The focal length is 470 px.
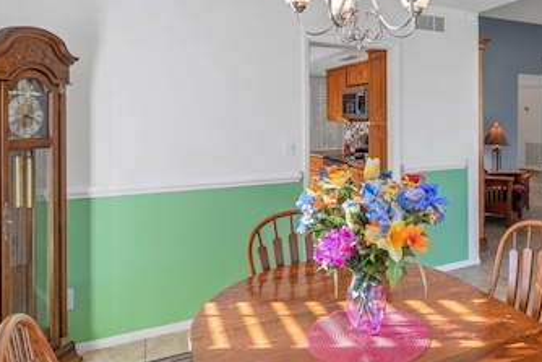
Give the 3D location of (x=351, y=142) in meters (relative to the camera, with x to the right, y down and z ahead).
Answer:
(1.15, -0.56, 6.49)

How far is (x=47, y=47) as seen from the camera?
8.77 ft

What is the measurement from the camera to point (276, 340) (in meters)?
1.46

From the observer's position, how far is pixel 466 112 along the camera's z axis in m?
4.00

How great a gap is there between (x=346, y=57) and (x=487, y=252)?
3154 millimetres

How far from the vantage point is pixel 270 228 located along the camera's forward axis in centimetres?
344

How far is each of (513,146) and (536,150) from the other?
4.48m

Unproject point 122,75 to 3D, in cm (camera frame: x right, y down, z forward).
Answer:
(-89, -67, 312)

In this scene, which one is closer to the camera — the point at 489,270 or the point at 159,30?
the point at 159,30

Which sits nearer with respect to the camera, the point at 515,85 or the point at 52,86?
the point at 52,86

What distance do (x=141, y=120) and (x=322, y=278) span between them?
69.6 inches

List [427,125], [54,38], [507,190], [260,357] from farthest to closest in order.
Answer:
1. [507,190]
2. [427,125]
3. [54,38]
4. [260,357]

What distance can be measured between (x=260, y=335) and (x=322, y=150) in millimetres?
7002

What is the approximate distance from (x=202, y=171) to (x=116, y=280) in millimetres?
836

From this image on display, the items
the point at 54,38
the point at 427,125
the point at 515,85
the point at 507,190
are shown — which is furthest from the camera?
the point at 515,85

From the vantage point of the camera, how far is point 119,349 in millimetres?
3220

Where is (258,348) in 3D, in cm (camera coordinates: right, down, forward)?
(-2, 48, 143)

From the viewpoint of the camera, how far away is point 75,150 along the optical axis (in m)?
3.11

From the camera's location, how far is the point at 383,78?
388 cm

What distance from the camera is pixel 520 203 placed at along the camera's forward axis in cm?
556

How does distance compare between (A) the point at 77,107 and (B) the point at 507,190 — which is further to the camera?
(B) the point at 507,190

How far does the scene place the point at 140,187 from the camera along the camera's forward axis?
3217 mm

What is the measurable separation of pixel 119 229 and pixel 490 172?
4.56m
